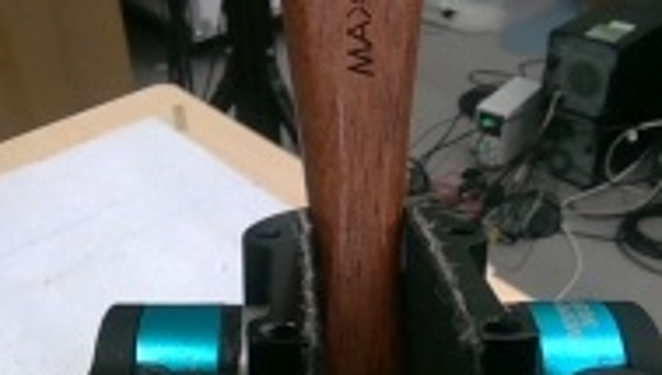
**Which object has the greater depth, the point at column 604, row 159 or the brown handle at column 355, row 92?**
the point at column 604, row 159

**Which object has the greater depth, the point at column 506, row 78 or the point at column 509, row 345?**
the point at column 506, row 78

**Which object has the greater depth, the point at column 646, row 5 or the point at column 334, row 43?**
the point at column 646, row 5

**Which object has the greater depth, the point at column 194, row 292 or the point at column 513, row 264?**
the point at column 513, row 264

